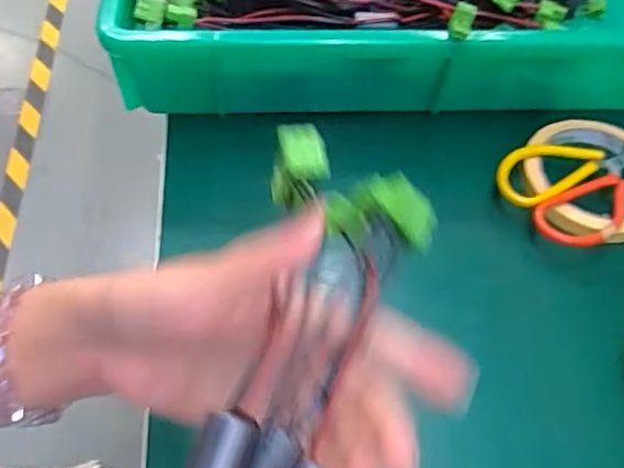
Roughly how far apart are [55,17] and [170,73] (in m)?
1.754

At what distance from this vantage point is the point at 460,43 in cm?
39.4

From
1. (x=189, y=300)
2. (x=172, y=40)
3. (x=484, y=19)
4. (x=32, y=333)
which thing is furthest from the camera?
(x=484, y=19)

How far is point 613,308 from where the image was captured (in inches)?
14.82

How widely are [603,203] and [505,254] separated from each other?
2.72 inches

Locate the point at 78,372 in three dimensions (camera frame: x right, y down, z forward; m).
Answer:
(-0.095, 0.056, 0.262)

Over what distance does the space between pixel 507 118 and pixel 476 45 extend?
3.29 inches

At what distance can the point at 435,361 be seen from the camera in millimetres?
249

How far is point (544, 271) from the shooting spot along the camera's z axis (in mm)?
405

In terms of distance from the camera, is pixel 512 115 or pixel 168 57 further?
pixel 512 115

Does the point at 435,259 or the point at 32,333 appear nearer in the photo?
the point at 32,333

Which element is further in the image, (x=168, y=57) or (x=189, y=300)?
(x=168, y=57)

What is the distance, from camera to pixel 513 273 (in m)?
0.404

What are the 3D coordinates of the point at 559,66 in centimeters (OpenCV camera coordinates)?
(16.2, -10.9, 42.3)

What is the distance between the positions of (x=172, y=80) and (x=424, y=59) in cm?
16.1

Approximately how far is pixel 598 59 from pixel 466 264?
15.9 centimetres

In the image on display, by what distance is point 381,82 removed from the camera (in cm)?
43.1

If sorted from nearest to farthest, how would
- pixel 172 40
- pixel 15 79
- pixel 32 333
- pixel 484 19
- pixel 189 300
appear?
pixel 189 300, pixel 32 333, pixel 172 40, pixel 484 19, pixel 15 79

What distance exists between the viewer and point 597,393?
344 millimetres

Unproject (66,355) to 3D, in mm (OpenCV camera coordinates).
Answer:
(-99, 49, 259)

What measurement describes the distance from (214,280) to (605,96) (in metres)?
0.355

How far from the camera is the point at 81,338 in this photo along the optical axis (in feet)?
0.830

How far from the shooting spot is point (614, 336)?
0.361 metres
